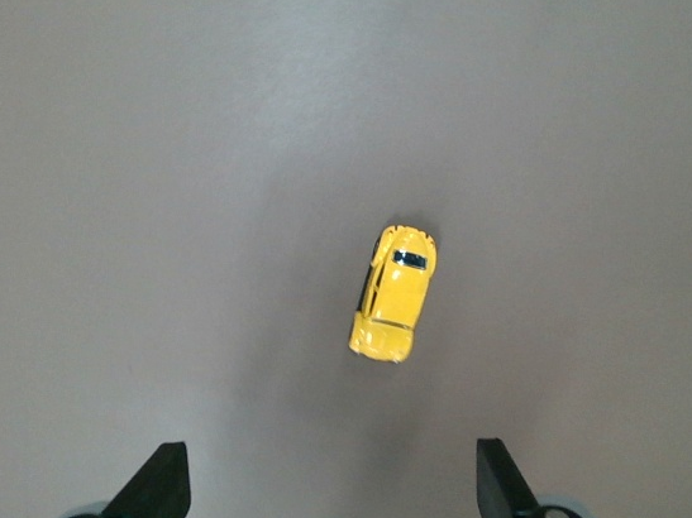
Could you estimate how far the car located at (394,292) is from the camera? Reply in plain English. From the viewpoint of this photo, the car located at (394,292) is 365 millimetres away.
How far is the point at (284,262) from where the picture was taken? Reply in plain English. From the viewpoint of this photo, the point at (284,262) is 387 millimetres away.
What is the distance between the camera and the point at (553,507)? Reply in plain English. Looking through the camera, the point at (553,507) is about 108 millimetres away.
